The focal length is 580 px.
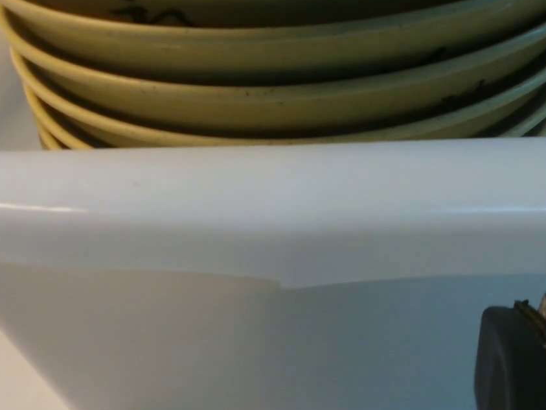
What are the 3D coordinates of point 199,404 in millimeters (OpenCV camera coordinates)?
(-26, 71, 212)

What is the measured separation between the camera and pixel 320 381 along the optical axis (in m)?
0.192

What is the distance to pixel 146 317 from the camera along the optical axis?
16.8cm

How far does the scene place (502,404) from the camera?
9.5 centimetres

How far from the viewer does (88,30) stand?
5.75 inches

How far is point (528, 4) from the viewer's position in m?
0.148

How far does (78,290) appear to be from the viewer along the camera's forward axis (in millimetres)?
160

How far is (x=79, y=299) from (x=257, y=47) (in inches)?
3.28

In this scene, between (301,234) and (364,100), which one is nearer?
(301,234)

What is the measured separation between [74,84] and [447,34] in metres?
0.097

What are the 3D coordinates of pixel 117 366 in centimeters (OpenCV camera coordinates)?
(-5.0, 5.2, 19.4)

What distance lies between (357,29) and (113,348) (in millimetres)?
119

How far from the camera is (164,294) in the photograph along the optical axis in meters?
0.158

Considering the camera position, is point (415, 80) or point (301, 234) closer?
point (301, 234)

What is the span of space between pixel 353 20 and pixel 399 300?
0.072 m

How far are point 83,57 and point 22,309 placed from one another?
7.3cm

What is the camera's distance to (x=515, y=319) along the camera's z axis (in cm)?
10.5

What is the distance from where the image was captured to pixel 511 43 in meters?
0.151

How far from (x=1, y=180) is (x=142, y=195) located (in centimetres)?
3.0

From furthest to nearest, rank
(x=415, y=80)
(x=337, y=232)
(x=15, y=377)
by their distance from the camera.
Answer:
1. (x=15, y=377)
2. (x=415, y=80)
3. (x=337, y=232)

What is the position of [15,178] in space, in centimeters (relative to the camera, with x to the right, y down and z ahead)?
(-5.1, -0.5, 12.0)

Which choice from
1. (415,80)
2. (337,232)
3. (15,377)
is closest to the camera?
(337,232)

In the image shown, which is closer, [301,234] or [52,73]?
[301,234]
